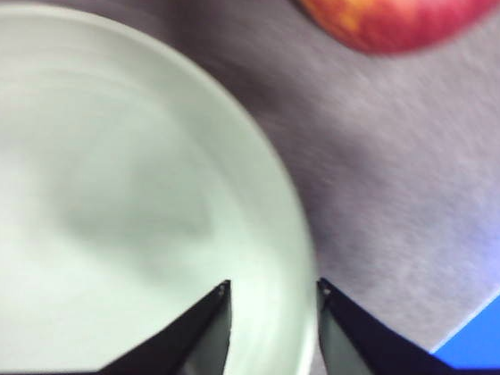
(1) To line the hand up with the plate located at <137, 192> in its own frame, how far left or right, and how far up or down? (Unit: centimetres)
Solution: It's 5.5 centimetres left and 2.2 centimetres up in the gripper's frame.
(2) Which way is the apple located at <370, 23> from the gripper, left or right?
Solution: Looks like right.
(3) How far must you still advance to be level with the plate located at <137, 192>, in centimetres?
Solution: The plate located at <137, 192> is 4.0 centimetres ahead.
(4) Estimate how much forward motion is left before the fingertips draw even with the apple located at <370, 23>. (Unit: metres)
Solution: Close to 0.010 metres.
